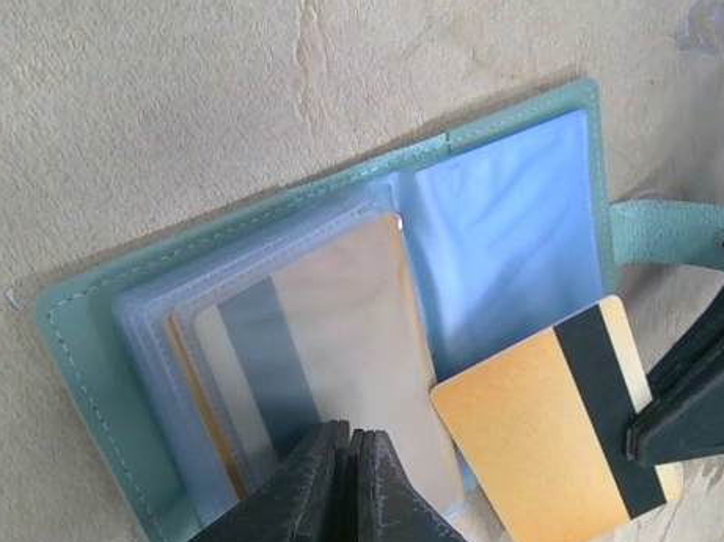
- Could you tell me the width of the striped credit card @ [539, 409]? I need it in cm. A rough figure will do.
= 5
